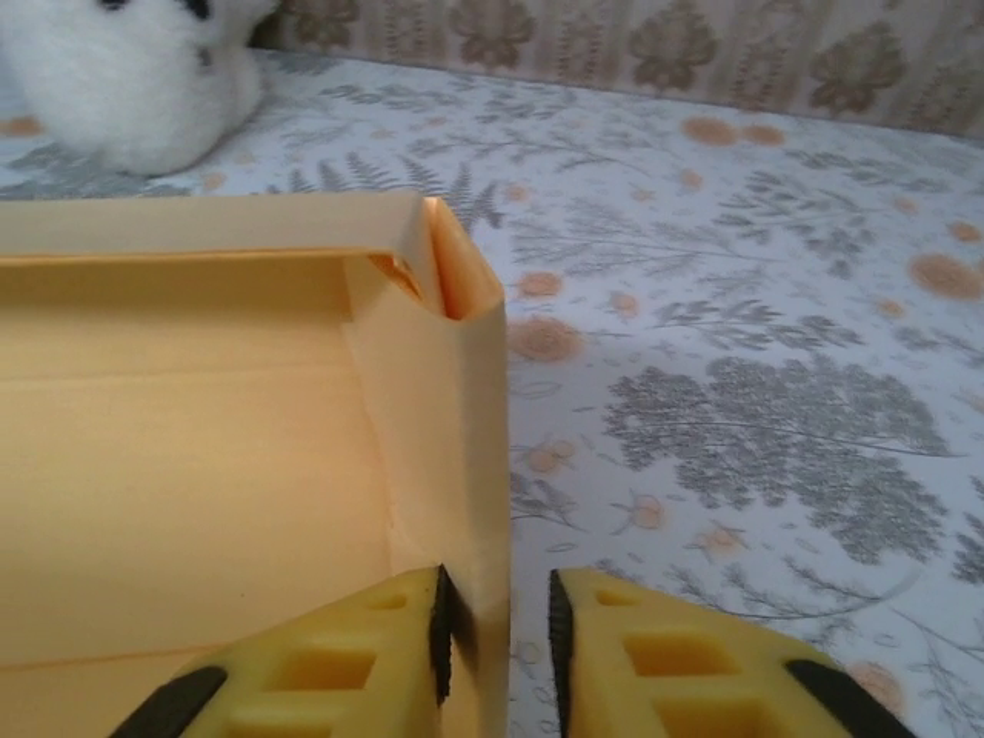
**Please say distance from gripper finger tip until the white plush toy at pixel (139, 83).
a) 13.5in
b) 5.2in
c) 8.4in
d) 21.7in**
a

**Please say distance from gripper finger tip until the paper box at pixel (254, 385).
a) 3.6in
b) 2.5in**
b

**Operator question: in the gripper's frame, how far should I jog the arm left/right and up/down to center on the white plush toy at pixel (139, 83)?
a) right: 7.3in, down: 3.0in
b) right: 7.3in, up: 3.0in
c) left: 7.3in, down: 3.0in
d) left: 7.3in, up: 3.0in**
d

